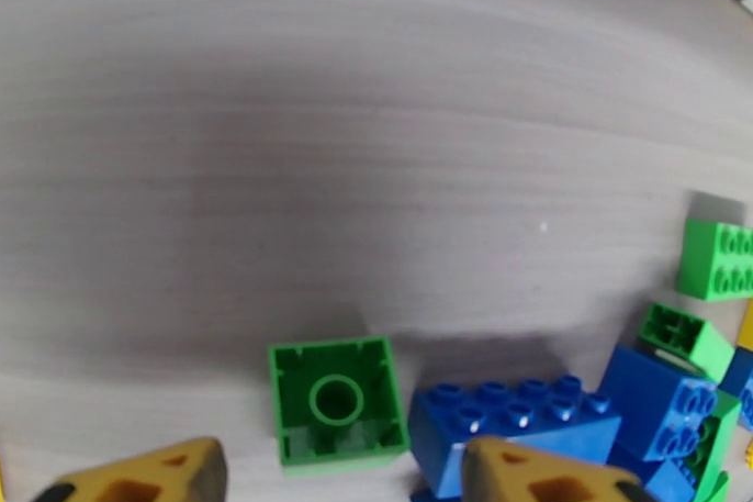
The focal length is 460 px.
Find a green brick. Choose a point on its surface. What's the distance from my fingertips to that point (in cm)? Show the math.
Where the fingertips would meet: at (347, 464), depth: about 9.0 cm
Green brick: at (336, 393), depth: about 11.7 cm
Forward = object depth - fingertip depth = 11.7 - 9.0 = 2.7 cm
Right of the fingertips: about -0.2 cm
Down from the fingertips: about -0.8 cm
Straight-line distance = sqrt(forward^2 + right^2 + down^2) = sqrt(2.7^2 + (-0.2)^2 + (-0.8)^2) = 2.8 cm
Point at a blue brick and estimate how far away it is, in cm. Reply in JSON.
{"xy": [663, 403], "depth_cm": 11.7}
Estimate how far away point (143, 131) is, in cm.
11.1
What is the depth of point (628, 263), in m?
0.14
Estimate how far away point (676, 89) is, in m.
0.14
